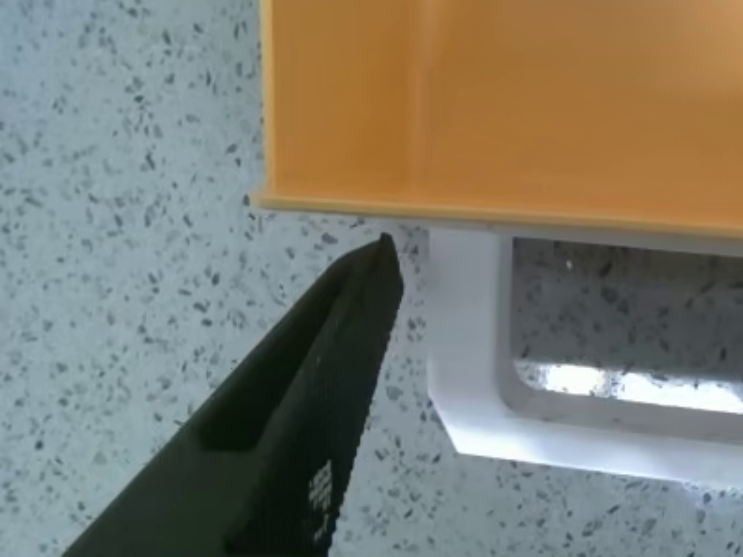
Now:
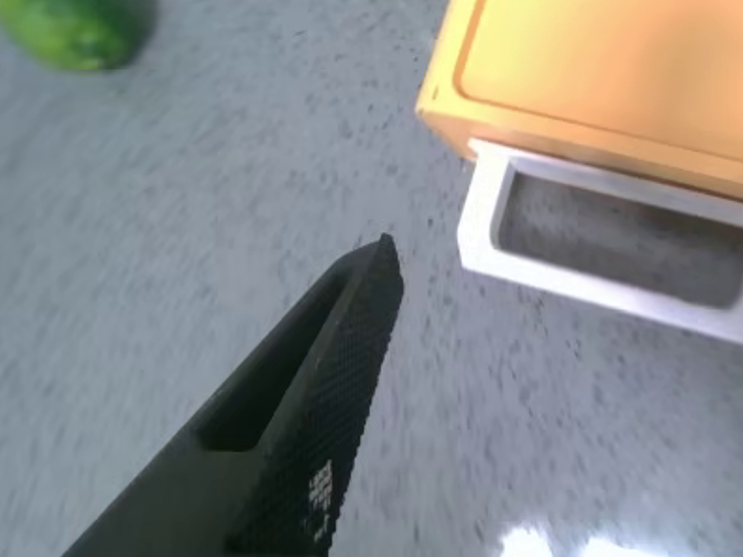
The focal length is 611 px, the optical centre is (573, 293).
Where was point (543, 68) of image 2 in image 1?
out of view
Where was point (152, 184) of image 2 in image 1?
out of view
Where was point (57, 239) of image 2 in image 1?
out of view
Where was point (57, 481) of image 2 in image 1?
out of view
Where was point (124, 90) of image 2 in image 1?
out of view
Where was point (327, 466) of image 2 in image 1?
on the gripper
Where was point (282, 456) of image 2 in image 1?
on the gripper
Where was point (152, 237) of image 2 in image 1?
out of view
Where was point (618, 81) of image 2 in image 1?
out of view
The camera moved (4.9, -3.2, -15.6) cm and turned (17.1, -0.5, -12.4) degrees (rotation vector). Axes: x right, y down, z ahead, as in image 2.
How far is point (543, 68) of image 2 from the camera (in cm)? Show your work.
Same point in image 1: out of view, so can't triangulate
Estimated depth: about 24.8 cm
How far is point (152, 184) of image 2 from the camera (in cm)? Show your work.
Same point in image 1: out of view, so can't triangulate
Estimated depth: about 35.4 cm
